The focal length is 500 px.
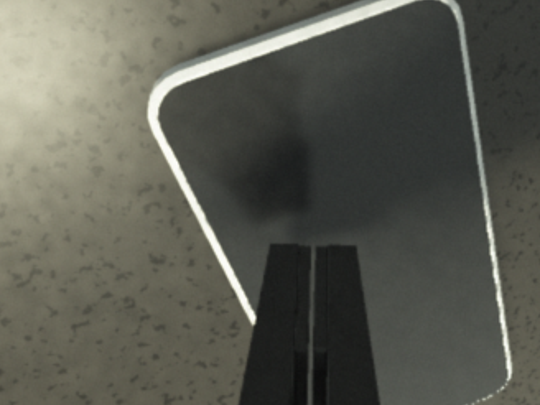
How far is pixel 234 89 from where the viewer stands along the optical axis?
108mm

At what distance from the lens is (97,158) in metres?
0.122

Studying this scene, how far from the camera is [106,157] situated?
12.2 cm

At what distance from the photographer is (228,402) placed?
17.8 centimetres

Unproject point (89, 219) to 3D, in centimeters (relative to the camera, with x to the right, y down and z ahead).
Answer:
(-4.4, 0.3, 13.1)

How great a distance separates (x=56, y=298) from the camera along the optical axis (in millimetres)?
143

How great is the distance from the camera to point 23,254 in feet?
0.440

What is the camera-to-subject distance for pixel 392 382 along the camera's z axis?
17.4cm

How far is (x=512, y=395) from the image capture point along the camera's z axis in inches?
8.10

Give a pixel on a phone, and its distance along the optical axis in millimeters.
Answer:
(354, 172), 125 millimeters
